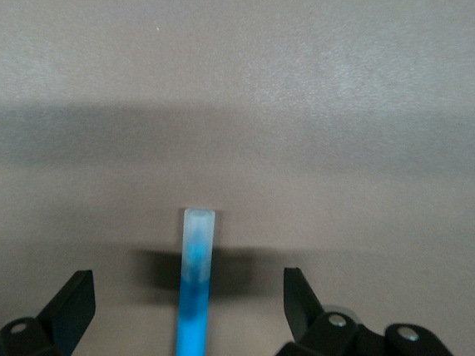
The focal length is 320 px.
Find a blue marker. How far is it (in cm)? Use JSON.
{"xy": [198, 226], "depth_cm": 16.0}
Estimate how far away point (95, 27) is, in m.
0.150
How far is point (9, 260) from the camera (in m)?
0.168
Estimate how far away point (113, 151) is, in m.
0.159
